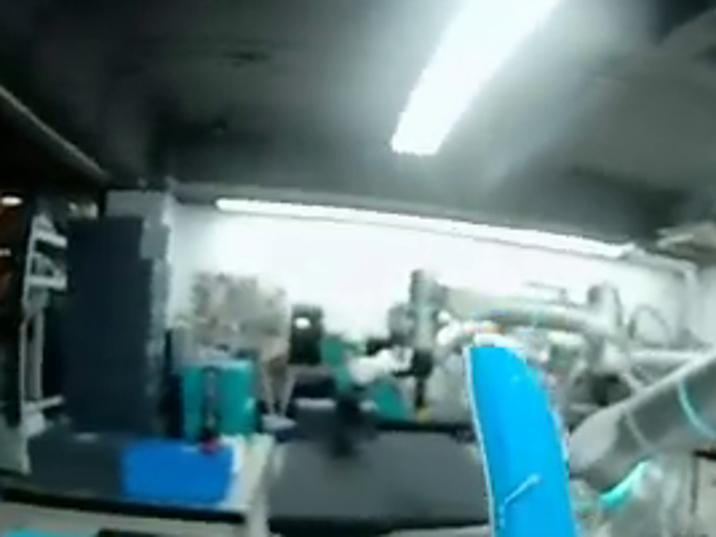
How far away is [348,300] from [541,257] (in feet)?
7.645

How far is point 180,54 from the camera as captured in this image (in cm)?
427.0

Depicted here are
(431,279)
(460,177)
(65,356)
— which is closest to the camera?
(431,279)

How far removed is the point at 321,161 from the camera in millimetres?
6082

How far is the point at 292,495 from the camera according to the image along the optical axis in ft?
4.645

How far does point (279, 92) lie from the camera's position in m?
5.023

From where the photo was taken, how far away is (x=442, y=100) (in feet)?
9.519

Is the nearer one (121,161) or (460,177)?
(121,161)

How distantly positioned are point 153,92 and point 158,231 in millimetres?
3840

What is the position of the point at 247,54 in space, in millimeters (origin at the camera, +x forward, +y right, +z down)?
(4297, -992, -1706)

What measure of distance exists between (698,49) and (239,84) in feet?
12.261

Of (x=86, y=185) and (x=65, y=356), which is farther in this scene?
(x=86, y=185)

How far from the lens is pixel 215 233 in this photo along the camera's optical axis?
250.31 inches

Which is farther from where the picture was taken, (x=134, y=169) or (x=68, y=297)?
(x=134, y=169)

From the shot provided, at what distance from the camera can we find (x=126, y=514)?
1.285 metres

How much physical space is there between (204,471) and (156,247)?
29.17 inches

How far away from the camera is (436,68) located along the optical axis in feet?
8.274

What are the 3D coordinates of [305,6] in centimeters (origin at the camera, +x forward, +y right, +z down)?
(353.4, -47.0, -174.6)

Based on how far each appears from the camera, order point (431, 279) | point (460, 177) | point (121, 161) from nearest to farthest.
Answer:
point (431, 279) → point (121, 161) → point (460, 177)

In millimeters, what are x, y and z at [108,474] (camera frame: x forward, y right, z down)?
(1393, -732, 506)

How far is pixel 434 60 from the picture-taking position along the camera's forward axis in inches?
96.88

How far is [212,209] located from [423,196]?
2411 mm

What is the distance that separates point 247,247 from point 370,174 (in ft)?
5.184
